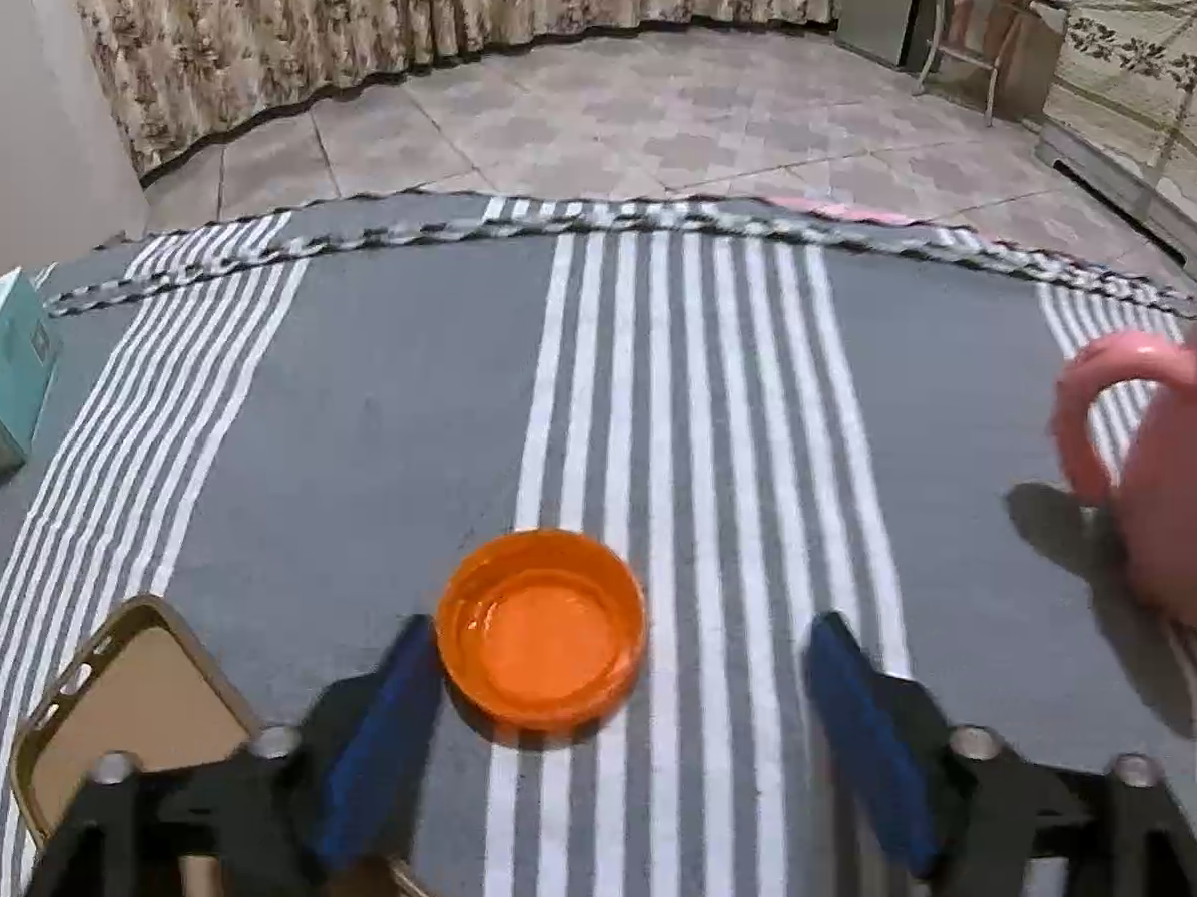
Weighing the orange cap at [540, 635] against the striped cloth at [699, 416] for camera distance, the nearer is the orange cap.
